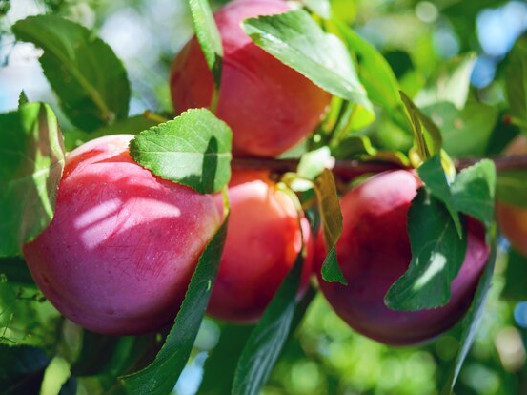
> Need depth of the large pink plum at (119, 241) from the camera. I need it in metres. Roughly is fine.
0.25
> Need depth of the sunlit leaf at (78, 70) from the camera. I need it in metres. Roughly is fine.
0.31
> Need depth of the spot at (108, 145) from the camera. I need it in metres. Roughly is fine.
0.27
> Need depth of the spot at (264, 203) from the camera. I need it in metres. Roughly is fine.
0.31
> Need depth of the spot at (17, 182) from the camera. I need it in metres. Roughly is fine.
0.22
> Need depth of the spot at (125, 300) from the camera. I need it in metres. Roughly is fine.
0.26
